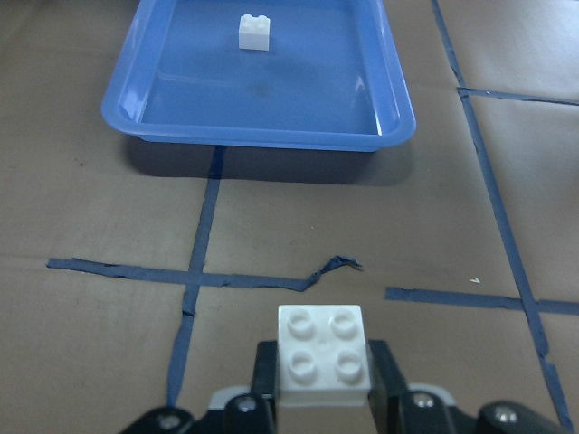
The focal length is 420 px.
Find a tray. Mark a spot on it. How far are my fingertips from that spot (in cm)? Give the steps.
Where the fingertips would meet: pixel (323, 371), depth ≈ 16.0 cm
Tray: pixel (327, 89), depth ≈ 45.0 cm
Forward = object depth - fingertip depth = 45.0 - 16.0 = 29.0 cm
Right of the fingertips ≈ 2.4 cm
Down from the fingertips ≈ -19.4 cm
Straight-line distance = √(forward² + right² + down²) = √(29.0² + 2.4² + (-19.4)²) = 35.0 cm
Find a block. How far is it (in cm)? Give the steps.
Position in the image: (324, 372)
Edge pixels: (324, 306), (324, 405)
Size in the image = 405 - 306 = 99 px
Actual size ≈ 3.5 cm
Distance = focal length × actual size / size in the image = 420 × 3.5 / 99 = 14.8 cm
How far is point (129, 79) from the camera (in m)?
0.382
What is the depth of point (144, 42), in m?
0.420
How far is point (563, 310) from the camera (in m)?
0.310
